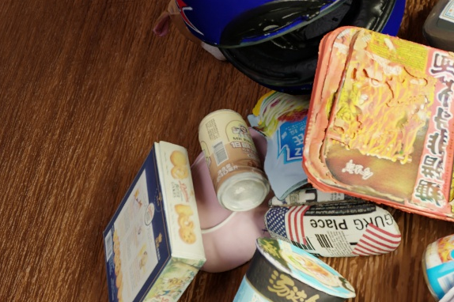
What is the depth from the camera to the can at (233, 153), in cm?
81.2
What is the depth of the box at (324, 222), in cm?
74.3
